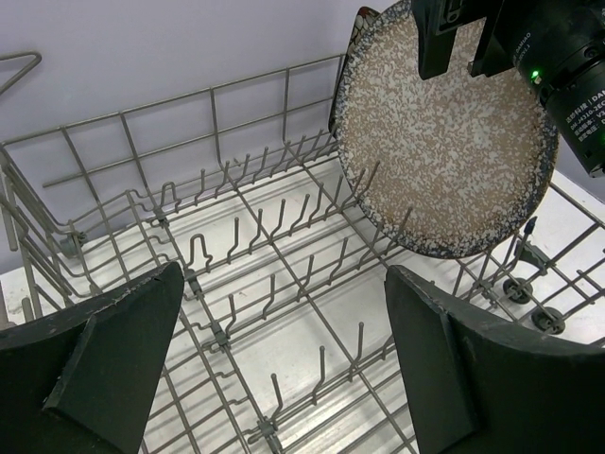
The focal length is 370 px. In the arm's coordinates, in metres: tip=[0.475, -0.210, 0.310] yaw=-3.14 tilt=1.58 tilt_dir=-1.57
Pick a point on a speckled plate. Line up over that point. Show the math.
Speckled plate: pixel (463, 146)
Going straight down, the gripper lands at: (269, 426)
Error right in the picture ≈ 0.177 m
Error up in the picture ≈ 0.218 m
Picture right, in the arm's axes = (cos(yaw), sin(yaw)) = (cos(-3.14), sin(-3.14)) = (-1.000, -0.002)
Picture up, in the arm's axes = (-sin(yaw), cos(yaw)) = (0.002, -1.000)
Move = error right · picture right + error up · picture up = 0.177 · (-1.000, -0.002) + 0.218 · (0.002, -1.000) = (-0.177, -0.218) m
Goal = tip + move = (0.475, -0.210) + (-0.177, -0.218) = (0.298, -0.428) m
Length of the move = √((-0.177)² + (-0.218)²) = 0.281 m
Lined up to begin with (within 0.02 m)? 0.281 ≥ 0.02, so no
